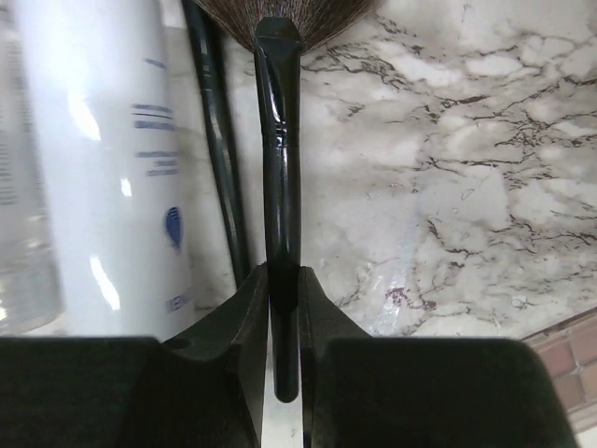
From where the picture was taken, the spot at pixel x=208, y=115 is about 14.3cm away.
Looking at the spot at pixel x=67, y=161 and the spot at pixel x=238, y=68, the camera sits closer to the spot at pixel x=67, y=161.
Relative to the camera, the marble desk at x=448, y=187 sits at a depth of 16.4cm.
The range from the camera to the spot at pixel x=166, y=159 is 12.4cm.
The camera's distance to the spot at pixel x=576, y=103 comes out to 16.3cm.
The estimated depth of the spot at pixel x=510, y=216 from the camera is 16.9cm.
